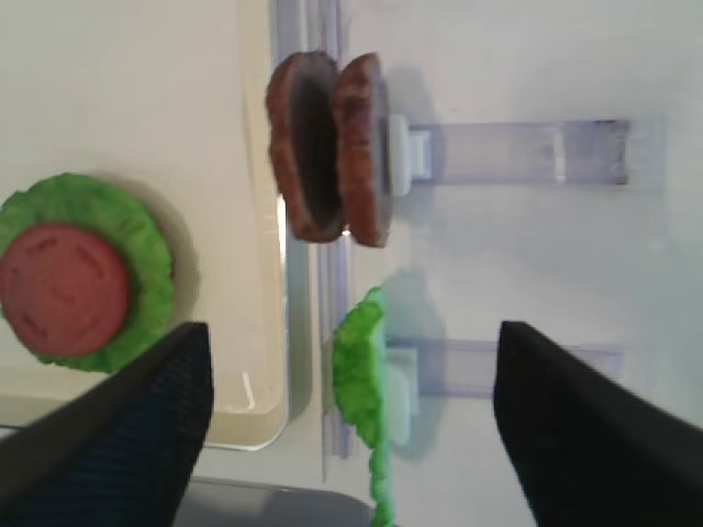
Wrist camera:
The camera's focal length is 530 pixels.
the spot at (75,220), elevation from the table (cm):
1.9
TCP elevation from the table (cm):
18.9
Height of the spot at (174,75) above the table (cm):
0.0
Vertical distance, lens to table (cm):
30.6
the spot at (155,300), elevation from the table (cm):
2.4
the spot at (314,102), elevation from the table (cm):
6.7
